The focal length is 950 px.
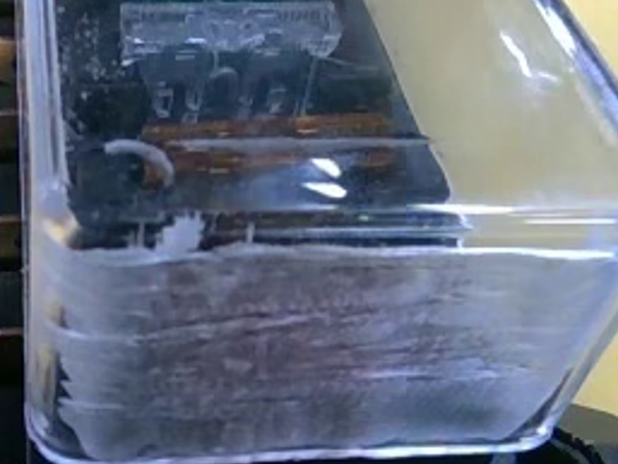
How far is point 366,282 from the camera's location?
2.70 inches

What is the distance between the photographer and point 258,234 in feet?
0.228

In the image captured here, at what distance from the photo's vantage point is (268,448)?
71 millimetres

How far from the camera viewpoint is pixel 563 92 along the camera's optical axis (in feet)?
0.250

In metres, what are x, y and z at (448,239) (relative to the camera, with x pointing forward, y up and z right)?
(0.071, -0.001, 0.010)

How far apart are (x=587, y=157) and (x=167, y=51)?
32 mm

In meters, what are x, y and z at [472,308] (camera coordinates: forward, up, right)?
(0.067, -0.005, 0.011)

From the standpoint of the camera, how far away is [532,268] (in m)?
0.068

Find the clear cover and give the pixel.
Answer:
[333, 78]

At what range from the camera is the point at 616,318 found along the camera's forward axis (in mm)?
71

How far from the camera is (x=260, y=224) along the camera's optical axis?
7.0 centimetres

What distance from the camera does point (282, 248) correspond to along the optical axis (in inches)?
2.75

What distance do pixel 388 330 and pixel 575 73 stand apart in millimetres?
27

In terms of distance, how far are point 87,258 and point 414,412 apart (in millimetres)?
27
